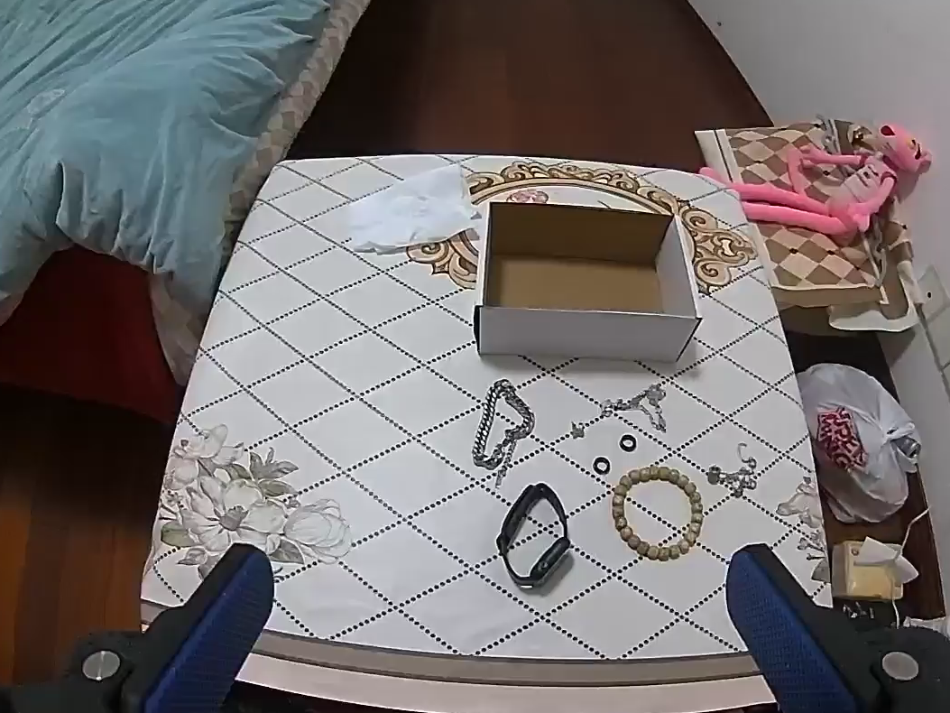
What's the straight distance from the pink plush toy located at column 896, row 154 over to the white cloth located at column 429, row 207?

33.3 inches.

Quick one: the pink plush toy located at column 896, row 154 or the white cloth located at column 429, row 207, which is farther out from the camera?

The pink plush toy.

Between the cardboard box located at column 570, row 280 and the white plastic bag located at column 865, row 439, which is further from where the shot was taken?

The white plastic bag.

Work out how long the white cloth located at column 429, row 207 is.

5.1 inches.

